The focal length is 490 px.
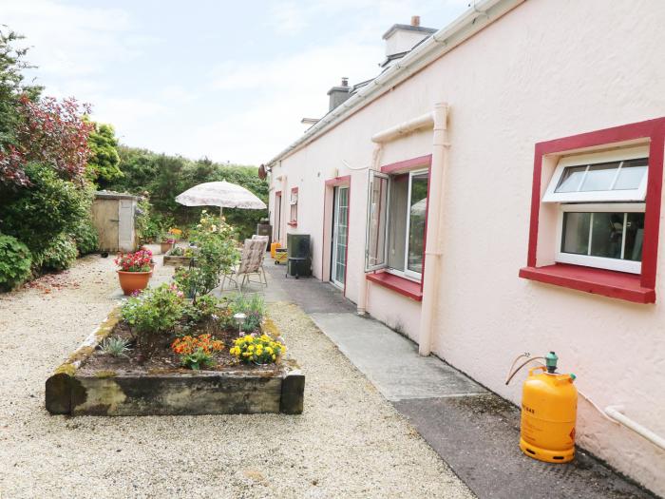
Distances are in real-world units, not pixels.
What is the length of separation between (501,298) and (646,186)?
1.60 m

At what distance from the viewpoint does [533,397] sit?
3.06 m

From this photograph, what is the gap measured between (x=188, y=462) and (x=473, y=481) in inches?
66.4

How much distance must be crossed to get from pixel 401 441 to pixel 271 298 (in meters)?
5.34

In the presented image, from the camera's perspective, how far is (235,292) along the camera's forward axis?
8.83 meters

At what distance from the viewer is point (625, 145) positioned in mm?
3094

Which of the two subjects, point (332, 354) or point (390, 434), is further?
point (332, 354)

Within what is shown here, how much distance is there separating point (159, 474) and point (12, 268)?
21.1 ft

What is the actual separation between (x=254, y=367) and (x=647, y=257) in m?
2.84

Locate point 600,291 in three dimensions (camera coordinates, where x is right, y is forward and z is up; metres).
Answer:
(1.65, 3.04, -0.26)

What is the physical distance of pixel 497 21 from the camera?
4383mm

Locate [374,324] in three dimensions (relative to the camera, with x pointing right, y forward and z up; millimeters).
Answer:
(584, 6832, -1038)

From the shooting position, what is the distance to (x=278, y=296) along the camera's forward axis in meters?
8.79

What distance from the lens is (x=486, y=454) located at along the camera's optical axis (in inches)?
125

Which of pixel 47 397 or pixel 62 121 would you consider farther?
pixel 62 121

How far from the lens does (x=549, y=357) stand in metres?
3.04

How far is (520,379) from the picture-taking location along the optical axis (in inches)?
153

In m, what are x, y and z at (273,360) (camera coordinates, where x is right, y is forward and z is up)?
(-0.49, 4.08, -0.92)

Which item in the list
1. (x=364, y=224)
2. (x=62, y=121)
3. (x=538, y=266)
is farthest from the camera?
(x=62, y=121)

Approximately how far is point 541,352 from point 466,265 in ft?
4.27

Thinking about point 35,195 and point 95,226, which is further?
point 95,226

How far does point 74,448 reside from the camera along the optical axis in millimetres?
3084

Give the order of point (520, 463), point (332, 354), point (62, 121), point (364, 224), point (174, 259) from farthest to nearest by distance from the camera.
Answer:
point (174, 259) > point (62, 121) > point (364, 224) > point (332, 354) > point (520, 463)
